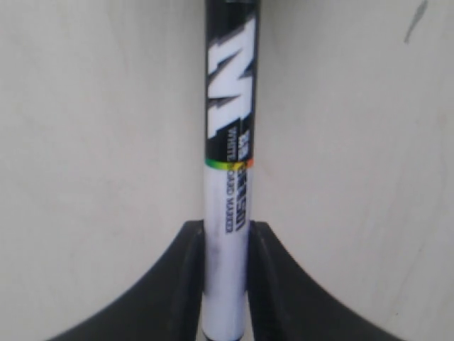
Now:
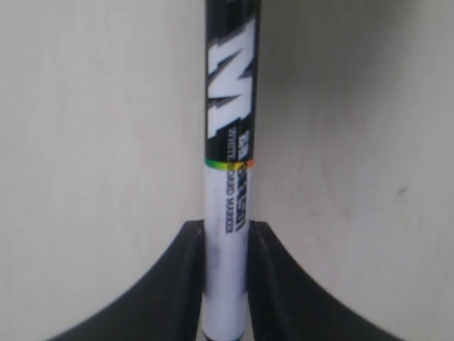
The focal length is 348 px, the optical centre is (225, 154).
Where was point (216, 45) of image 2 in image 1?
moved
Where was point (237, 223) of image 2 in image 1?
moved
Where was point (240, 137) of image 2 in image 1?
moved
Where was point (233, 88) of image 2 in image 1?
moved
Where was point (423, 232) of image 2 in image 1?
out of view
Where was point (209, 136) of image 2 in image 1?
moved
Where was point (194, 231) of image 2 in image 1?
on the gripper
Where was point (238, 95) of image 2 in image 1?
moved
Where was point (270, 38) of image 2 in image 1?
out of view
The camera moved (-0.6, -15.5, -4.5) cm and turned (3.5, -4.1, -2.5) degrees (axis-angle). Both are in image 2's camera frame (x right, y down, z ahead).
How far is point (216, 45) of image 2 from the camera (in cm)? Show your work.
Match in image 1: it moved, so can't triangulate
Estimated depth ≈ 8.4 cm
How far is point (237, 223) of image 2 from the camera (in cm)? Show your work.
Match in image 1: it moved, so can't triangulate
Estimated depth ≈ 9.7 cm
